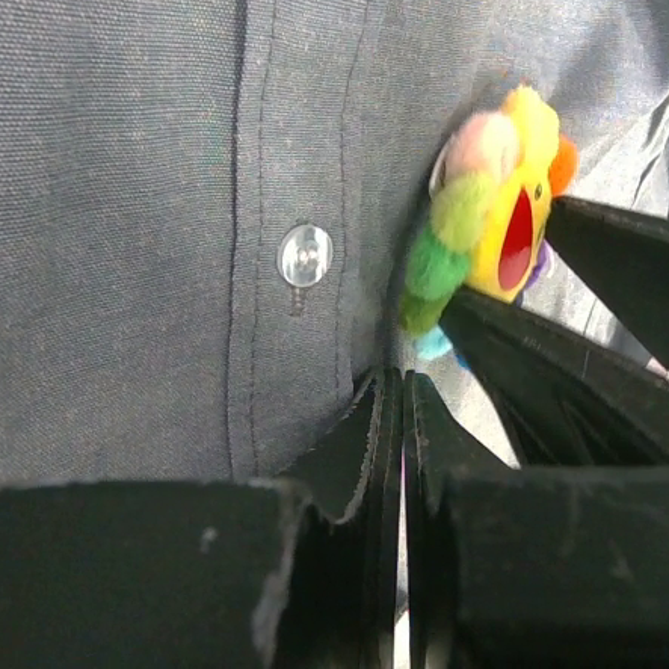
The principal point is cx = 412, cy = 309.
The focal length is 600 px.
Q: How is the white button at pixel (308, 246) positioned relative to the gripper's fingertips? Answer with x, y, z in inches, where the camera axes are x right, y down, z forward.
A: (-0.6, -1.2, -1.6)
